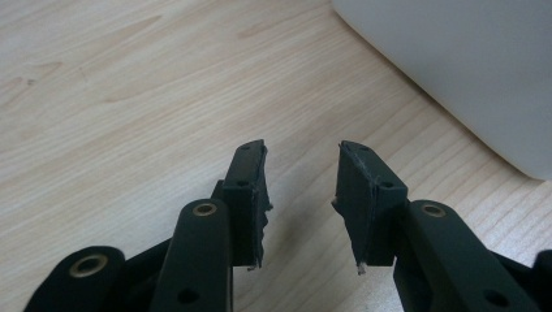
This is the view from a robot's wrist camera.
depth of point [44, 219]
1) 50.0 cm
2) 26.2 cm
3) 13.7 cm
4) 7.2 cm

3) 13.7 cm

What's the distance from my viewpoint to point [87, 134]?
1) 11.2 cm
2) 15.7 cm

2) 15.7 cm

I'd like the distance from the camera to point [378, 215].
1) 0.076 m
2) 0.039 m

1) 0.076 m

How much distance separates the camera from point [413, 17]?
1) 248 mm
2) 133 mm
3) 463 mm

2) 133 mm

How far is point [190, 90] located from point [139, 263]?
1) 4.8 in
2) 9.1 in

1) 4.8 in

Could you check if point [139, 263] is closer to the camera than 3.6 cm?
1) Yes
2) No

2) No

